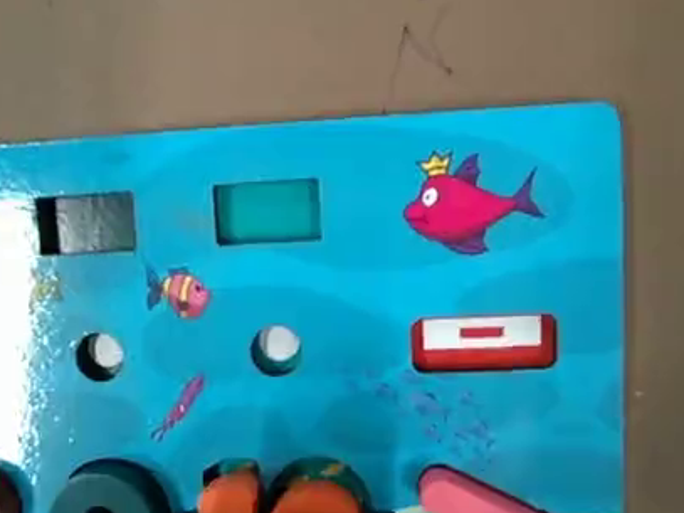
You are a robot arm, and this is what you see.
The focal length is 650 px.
pixel (x=461, y=281) camera range (cm) = 14.9
camera range to pixel (x=205, y=54) (cm) = 15.7
pixel (x=115, y=103) z-depth (cm) = 15.8
depth of pixel (x=530, y=409) (cm) = 14.9
pixel (x=399, y=179) depth estimate (cm) = 15.0
depth to pixel (x=27, y=56) (cm) = 15.9
distance from camera to pixel (x=177, y=214) (cm) = 15.3
